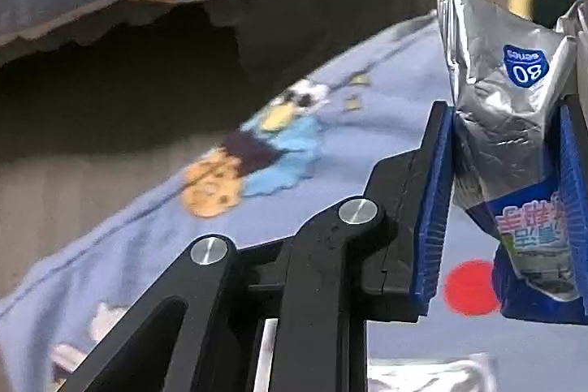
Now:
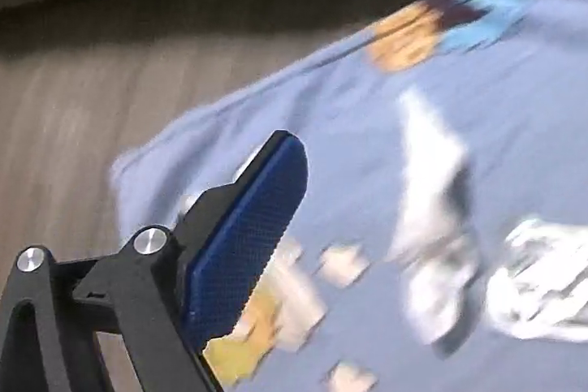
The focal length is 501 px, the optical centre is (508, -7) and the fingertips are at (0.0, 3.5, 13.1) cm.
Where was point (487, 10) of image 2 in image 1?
[284, 152]
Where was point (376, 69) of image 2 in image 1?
[191, 216]
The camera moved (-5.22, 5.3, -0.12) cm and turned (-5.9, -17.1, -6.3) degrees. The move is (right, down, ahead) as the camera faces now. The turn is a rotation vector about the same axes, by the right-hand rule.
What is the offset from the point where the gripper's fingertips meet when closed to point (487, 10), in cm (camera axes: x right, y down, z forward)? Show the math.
Match in image 1: (284, 152)
Lens distortion: too large to triangulate
Depth by eye ~ 36.5 cm
Right of the camera = (x - centre x) * depth / focal length = (487 - 508) * 36.5 / 501 = -1.5 cm
Down from the camera = (y - centre y) * depth / focal length = (10 - (-7)) * 36.5 / 501 = 1.2 cm
Offset = (right, down, depth) - fingertips = (-1.5, 1.2, 36.5) - (0.0, 3.5, 13.1) = (-1.5, -2.3, 23.4) cm
Between the fingers? no
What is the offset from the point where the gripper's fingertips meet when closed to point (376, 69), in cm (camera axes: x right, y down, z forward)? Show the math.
Match in image 1: (191, 216)
Lens distortion: too large to triangulate
Depth by eye ~ 35.1 cm
Right of the camera ~ -9.6 cm
Down from the camera ~ 5.5 cm
Offset = (right, down, depth) - fingertips = (-9.6, 5.5, 35.1) - (0.0, 3.5, 13.1) = (-9.6, 2.0, 22.0) cm
Between the fingers? no
